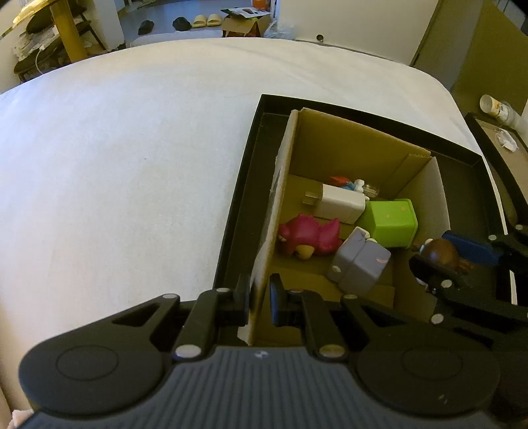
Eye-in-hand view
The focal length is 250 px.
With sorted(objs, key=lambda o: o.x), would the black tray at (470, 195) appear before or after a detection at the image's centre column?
after
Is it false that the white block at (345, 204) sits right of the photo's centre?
no
